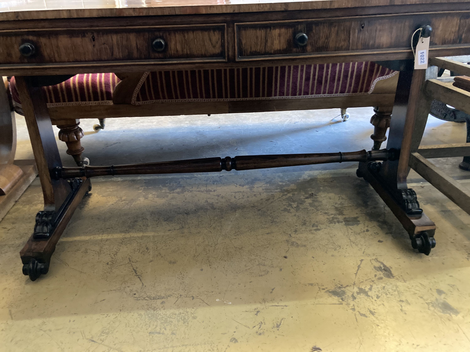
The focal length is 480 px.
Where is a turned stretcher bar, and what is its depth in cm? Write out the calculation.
Location: (228, 163)
Endpoints: (51, 175), (397, 154)
Size in pixels = √((397 - 51)² + (175 - 154)²) = 347 px
Physical size ≈ 109.1 cm
Distance from the camera = focal length × physical size / size in pixels = 480 × 109.1 / 347 = 150.9 cm
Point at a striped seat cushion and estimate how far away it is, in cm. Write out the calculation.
Location: (221, 84)
Endpoints: (12, 95), (396, 72)
Size in pixels = √((396 - 12)² + (95 - 72)²) = 385 px
Physical size ≈ 132.8 cm
Distance from the camera = focal length × physical size / size in pixels = 480 × 132.8 / 385 = 165.6 cm
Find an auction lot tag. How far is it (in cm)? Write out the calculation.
Location: (421, 53)
Endpoints: (419, 69), (424, 38)
Size in pixels = √((424 - 419)² + (69 - 38)²) = 31 px
Physical size ≈ 7.8 cm
Distance from the camera = focal length × physical size / size in pixels = 480 × 7.8 / 31 = 120.8 cm
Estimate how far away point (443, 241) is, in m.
1.40
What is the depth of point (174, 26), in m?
1.14
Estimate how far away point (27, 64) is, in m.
1.16
